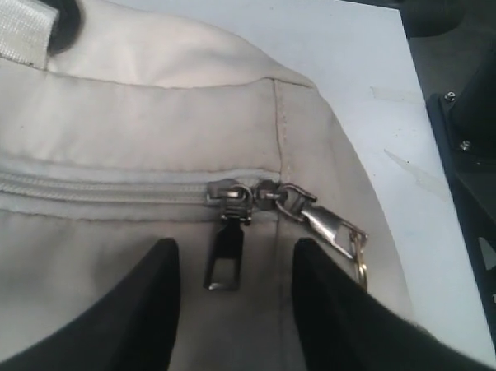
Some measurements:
How far is the pale webbing strap at (11, 25) from the end effector fingertips? No need to be exact.
Approx. 100 mm
how far ahead of the gripper tips is the small metal zipper slider at (235, 197) along its axis
No need to be exact.
Approx. 9 mm
Does the extended centerline of the gripper come within 40 mm of the small metal zipper slider at (235, 197)?
Yes
